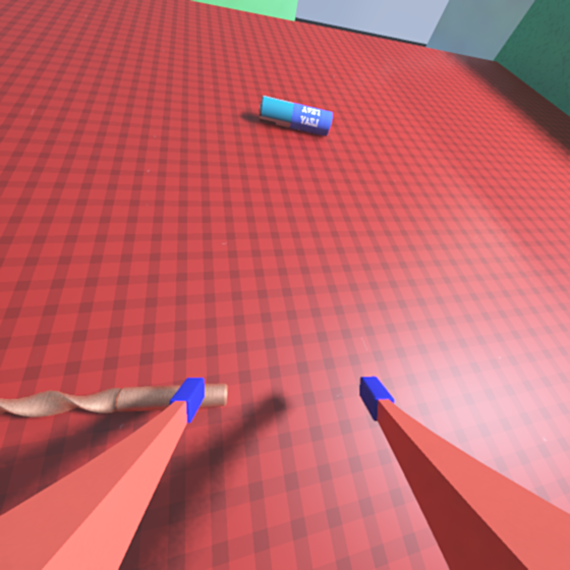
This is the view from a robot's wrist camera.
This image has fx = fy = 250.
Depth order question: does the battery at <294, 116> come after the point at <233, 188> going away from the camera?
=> Yes.
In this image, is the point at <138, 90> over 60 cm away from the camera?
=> No.
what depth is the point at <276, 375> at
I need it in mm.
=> 132 mm.
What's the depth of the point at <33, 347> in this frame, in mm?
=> 118 mm.
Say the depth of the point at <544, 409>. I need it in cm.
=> 15.0 cm.
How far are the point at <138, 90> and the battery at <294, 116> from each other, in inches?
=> 6.0 in.
